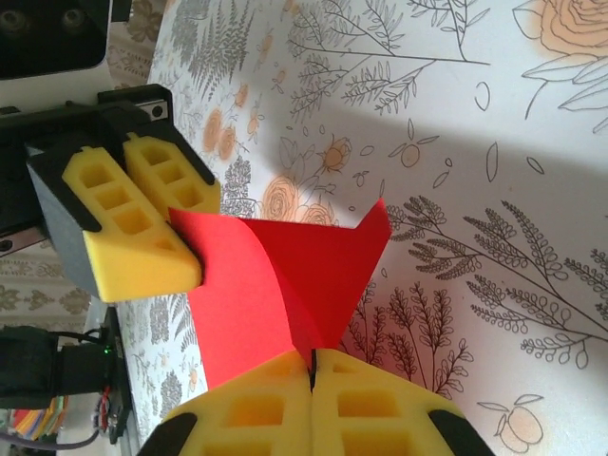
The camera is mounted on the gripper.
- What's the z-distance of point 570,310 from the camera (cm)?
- Somewhere near 10.0 cm.
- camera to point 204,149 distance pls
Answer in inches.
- The camera is 13.6 in from point 204,149.
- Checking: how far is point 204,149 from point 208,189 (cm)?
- Around 20.5 cm, point to point.
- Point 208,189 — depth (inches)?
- I'd estimate 6.1 in.
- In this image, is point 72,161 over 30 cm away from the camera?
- no
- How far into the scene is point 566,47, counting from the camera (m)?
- 0.109 m, roughly.
